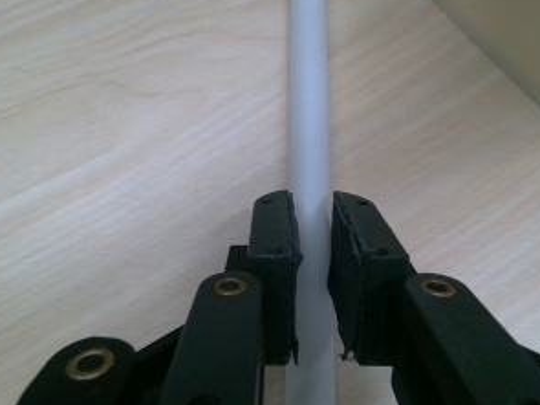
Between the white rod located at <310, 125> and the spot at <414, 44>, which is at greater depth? The spot at <414, 44>.
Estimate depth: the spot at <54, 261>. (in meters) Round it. Roughly 0.11 meters.
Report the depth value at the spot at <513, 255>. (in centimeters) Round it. Roughly 11 centimeters.
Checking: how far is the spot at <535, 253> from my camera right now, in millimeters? Roughly 112 millimeters.
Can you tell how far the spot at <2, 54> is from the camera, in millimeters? Roughly 138 millimeters.
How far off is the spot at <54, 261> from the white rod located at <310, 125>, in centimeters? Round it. Roughly 8 centimeters.
